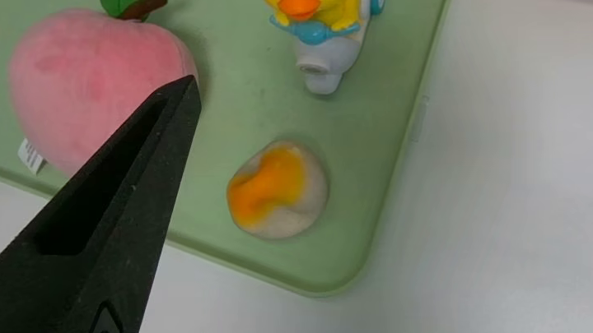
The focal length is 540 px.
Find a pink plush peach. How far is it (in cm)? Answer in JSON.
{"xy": [94, 59], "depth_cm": 30.6}
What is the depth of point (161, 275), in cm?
35.3
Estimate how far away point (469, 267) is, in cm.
31.7
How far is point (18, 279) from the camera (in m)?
0.068
